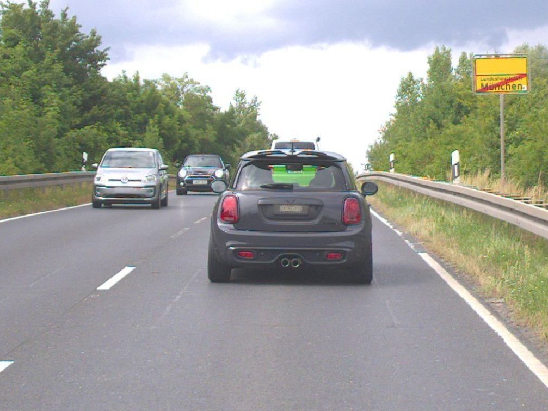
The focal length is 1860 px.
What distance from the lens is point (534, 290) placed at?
1708 cm

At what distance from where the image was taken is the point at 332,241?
18.8 meters

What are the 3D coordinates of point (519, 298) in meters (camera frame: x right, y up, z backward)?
(2.35, -0.88, -17.77)

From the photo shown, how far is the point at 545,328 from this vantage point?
14890 millimetres

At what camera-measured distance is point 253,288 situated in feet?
63.4

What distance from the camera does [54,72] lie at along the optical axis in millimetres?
78583

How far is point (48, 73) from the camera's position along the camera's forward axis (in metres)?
78.0

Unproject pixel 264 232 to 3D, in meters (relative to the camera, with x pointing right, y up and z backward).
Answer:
(-0.09, -0.27, -18.84)

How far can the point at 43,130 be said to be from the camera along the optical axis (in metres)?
64.9

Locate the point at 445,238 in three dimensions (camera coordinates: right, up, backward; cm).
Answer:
(252, -48, -2737)

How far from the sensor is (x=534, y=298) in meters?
16.8

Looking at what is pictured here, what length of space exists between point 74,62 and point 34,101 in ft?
42.8

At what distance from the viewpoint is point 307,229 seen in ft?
61.8

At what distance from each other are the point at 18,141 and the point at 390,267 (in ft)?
110
